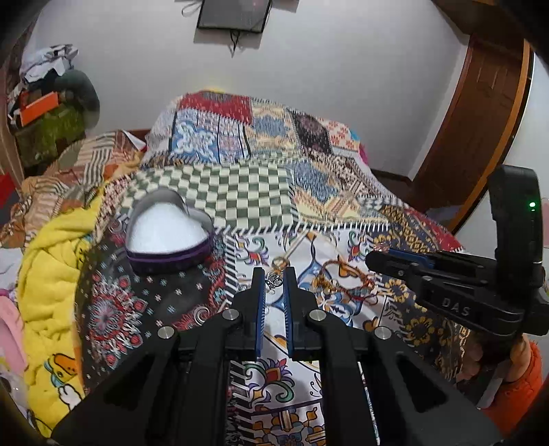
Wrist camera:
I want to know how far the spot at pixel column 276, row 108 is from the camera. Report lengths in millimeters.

That's 680 mm.

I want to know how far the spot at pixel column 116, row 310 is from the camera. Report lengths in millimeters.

That's 152 mm.

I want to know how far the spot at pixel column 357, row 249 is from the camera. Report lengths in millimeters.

That's 273 mm.

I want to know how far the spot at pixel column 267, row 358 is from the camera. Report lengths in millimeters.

That's 153 mm.

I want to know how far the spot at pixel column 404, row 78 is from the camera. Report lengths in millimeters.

That's 1208 mm.

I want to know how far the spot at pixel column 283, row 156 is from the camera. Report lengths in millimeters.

That's 510 mm.

